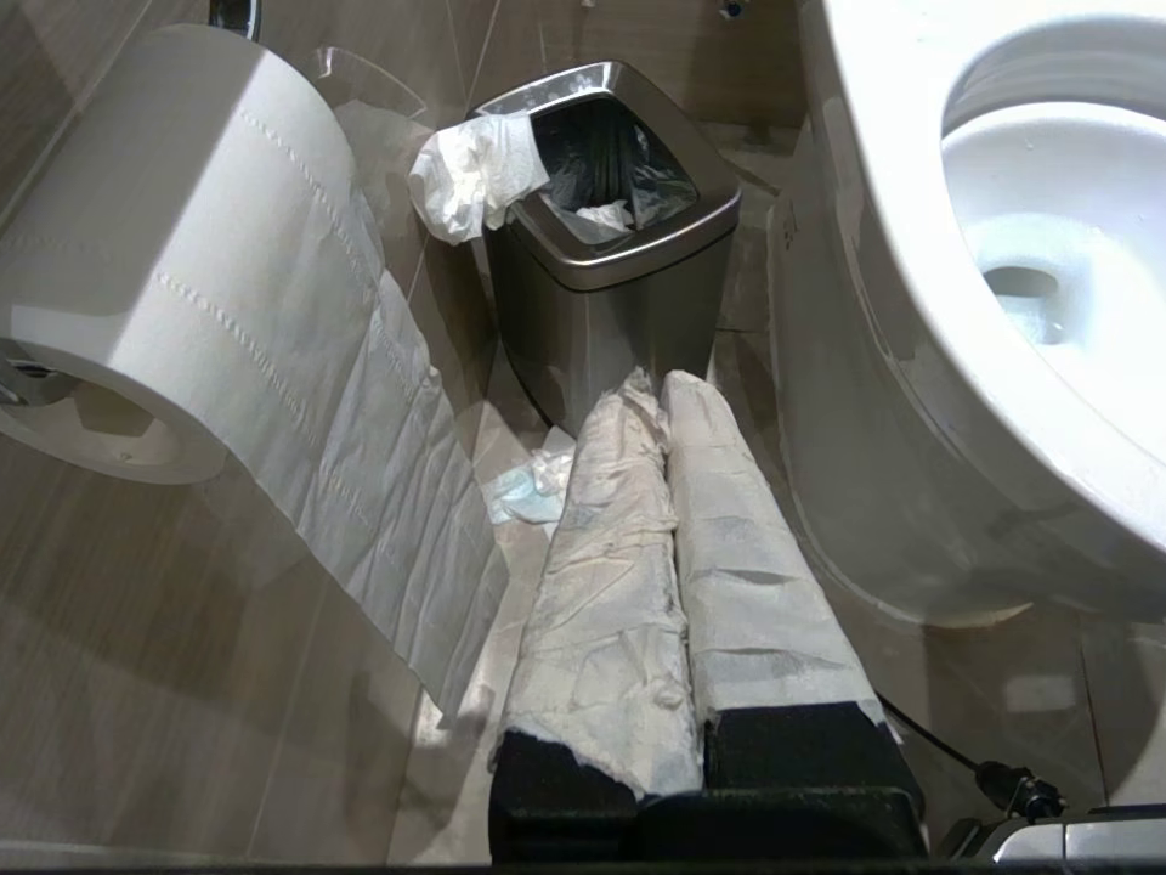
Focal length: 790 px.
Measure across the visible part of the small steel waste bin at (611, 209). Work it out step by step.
Physical span: about 27.7 cm
Endpoints: (587, 64), (637, 366)
Apparent span = sqrt((637 - 587)^2 + (366 - 64)^2) = 306 px
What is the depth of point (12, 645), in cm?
25.1
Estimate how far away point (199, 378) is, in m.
0.176
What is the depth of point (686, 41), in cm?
103.1
